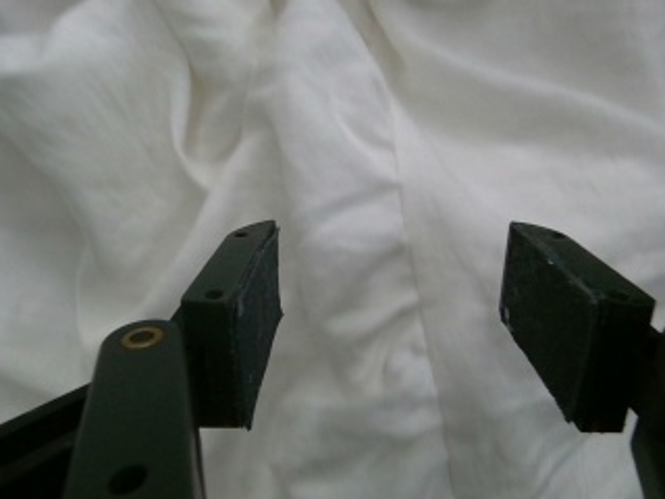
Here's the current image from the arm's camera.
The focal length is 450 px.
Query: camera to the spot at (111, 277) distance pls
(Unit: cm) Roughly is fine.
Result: about 18 centimetres
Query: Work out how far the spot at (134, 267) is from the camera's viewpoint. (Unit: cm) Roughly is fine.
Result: about 18 centimetres
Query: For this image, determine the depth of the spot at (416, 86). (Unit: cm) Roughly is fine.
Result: about 22 centimetres
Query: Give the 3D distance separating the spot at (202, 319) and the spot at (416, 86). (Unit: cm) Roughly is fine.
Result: about 18 centimetres
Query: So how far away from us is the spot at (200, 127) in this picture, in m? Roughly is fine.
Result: about 0.20 metres
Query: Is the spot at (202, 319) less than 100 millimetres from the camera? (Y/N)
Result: Y
